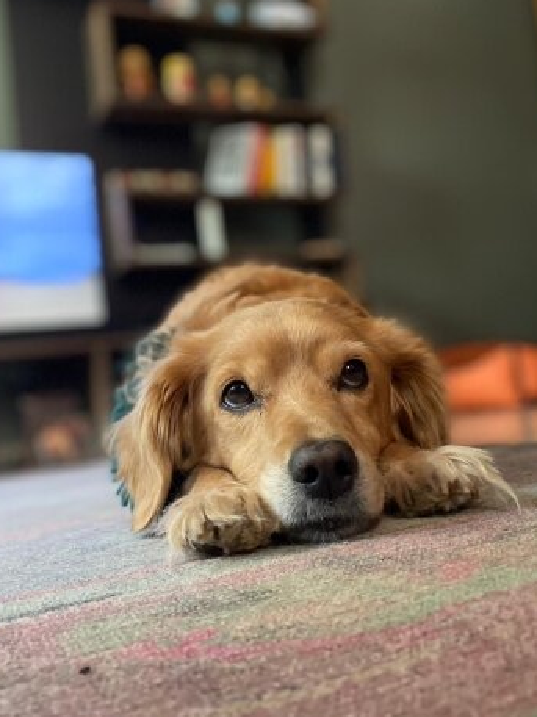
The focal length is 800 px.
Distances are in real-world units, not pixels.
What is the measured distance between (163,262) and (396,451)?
287 centimetres

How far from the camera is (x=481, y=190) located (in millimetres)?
5406

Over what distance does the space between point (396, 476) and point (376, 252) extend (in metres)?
3.99

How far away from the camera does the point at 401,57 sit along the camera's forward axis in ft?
17.2

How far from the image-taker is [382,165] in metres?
5.10

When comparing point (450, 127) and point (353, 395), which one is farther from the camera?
point (450, 127)

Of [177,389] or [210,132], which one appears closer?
[177,389]

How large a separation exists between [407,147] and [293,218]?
1.09 meters

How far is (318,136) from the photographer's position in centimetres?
429

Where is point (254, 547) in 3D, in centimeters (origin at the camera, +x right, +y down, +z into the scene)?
(-2, 24, 102)

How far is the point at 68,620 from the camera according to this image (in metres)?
0.77

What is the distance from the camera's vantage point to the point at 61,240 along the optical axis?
3.93 meters

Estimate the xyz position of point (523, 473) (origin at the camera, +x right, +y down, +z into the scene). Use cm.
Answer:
(42, 19, 132)

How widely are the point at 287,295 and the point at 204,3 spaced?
11.4ft

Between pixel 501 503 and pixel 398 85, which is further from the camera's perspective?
pixel 398 85

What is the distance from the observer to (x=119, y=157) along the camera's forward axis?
425cm

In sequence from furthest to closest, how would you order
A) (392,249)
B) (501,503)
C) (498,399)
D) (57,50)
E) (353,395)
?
(392,249) > (57,50) > (498,399) > (353,395) > (501,503)

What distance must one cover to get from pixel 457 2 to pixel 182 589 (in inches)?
217

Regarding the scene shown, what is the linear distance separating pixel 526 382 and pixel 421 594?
282cm

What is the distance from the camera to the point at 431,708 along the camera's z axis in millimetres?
483

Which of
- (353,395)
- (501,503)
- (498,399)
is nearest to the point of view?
(501,503)

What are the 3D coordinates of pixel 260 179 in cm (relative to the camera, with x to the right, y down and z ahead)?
(-4, -95, 424)

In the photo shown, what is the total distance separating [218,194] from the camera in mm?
4122
